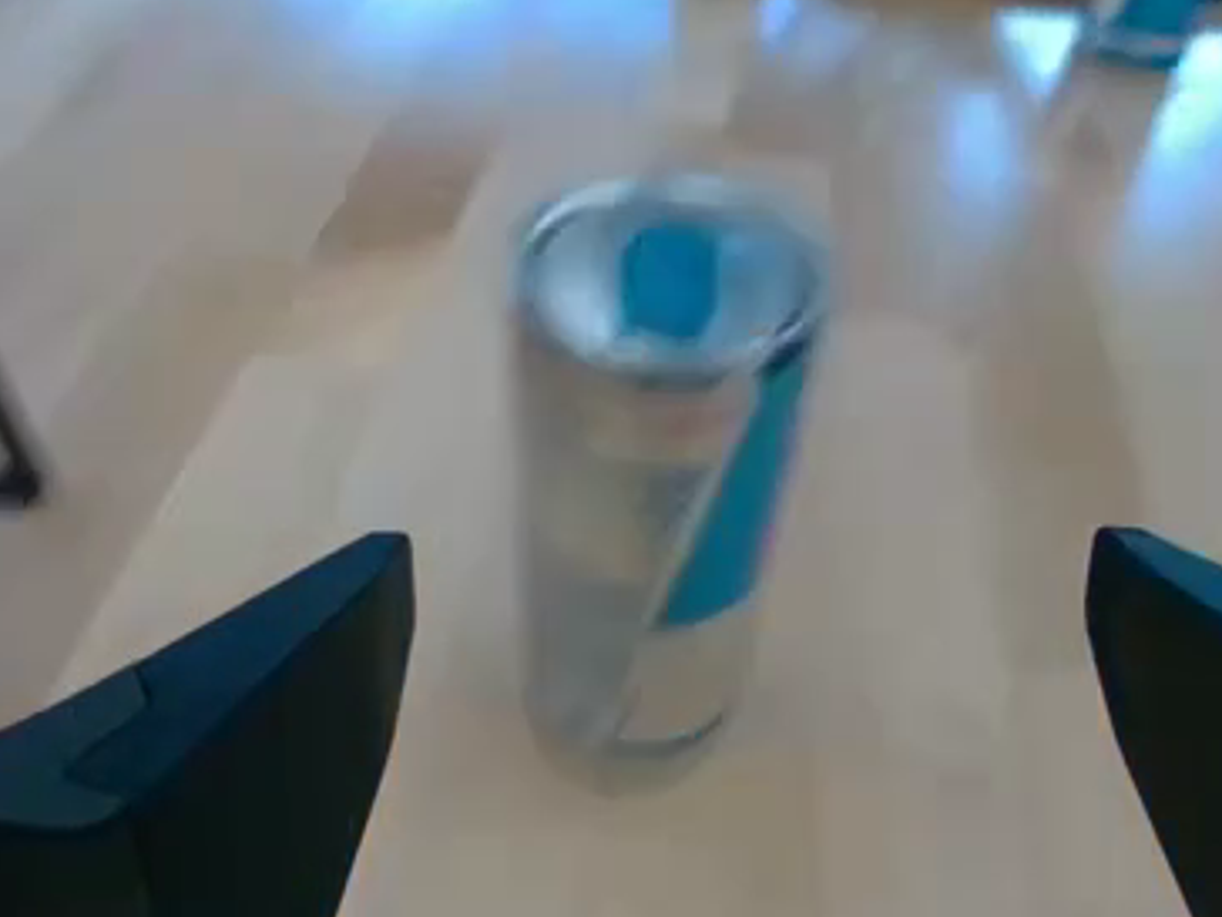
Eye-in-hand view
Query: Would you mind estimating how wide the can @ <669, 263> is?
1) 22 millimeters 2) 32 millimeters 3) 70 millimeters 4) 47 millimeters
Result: 4) 47 millimeters
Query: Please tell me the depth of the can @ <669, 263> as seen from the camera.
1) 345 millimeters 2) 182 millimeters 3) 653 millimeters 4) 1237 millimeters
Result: 2) 182 millimeters
